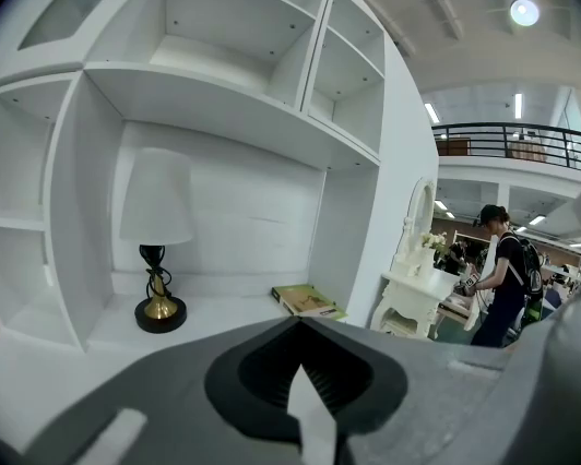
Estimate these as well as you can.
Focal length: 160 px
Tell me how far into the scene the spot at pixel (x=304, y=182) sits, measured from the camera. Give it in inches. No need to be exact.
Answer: About 24 inches.
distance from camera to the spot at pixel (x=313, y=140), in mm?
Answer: About 369 millimeters.
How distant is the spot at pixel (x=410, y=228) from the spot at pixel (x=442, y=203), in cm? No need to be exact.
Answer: About 473 centimeters.
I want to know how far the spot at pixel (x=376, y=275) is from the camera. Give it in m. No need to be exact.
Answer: About 1.02 meters.
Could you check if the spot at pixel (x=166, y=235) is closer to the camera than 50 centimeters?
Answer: Yes.
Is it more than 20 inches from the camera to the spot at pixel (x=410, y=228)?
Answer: Yes.
